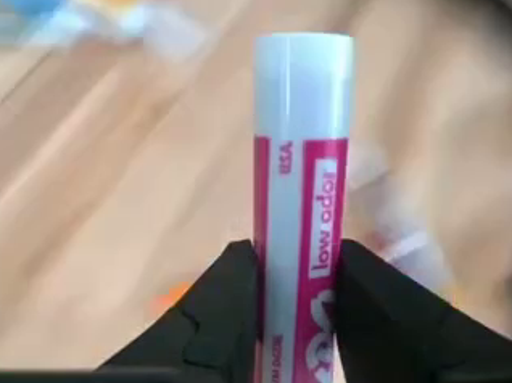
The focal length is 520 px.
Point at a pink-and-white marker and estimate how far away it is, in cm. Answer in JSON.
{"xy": [301, 60], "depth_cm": 8.7}
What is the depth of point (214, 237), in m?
0.33
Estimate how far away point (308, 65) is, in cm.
8.7
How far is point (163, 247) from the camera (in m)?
0.31
